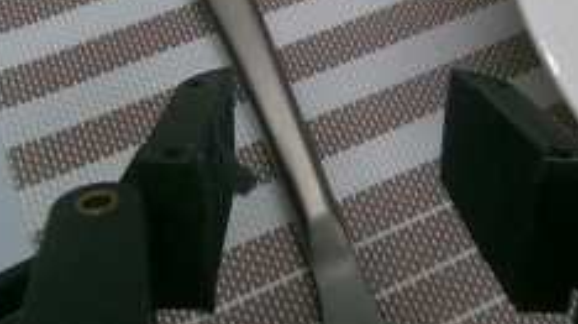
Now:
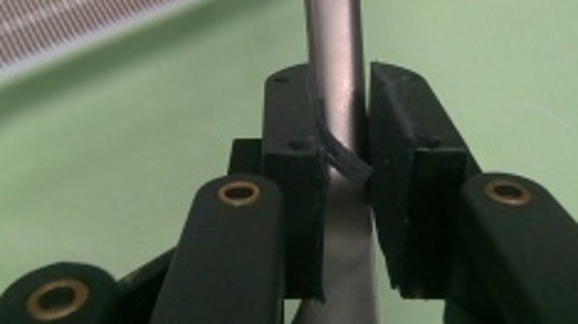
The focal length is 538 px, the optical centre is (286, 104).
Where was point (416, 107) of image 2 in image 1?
on the gripper
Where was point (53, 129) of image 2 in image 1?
out of view
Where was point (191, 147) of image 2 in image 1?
out of view
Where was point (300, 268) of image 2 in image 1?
on the gripper
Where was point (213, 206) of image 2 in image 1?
on the gripper
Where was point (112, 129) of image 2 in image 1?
out of view
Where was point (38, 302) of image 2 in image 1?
on the gripper
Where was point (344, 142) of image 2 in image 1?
moved
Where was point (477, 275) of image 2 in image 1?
on the gripper
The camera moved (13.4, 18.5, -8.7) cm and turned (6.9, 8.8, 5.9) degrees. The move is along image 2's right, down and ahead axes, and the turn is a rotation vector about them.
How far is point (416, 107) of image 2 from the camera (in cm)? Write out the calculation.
Same point in image 1: it moves with the camera, so can't triangulate
Estimated depth: about 8.7 cm
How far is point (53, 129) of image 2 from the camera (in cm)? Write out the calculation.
Same point in image 1: out of view, so can't triangulate
Estimated depth: about 15.1 cm
